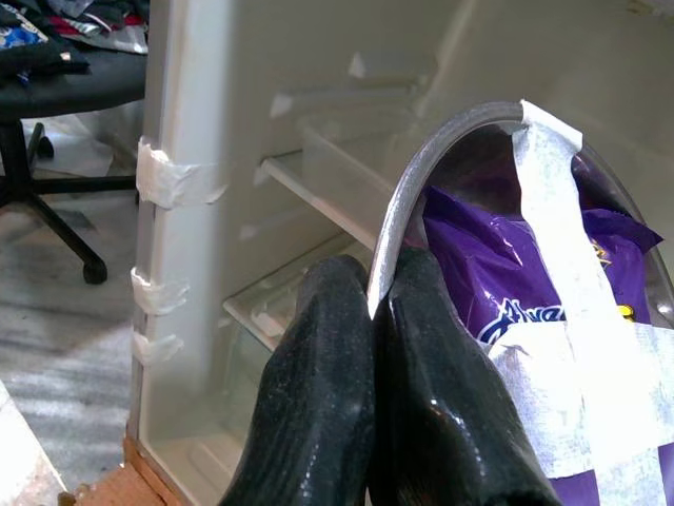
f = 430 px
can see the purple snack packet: yes
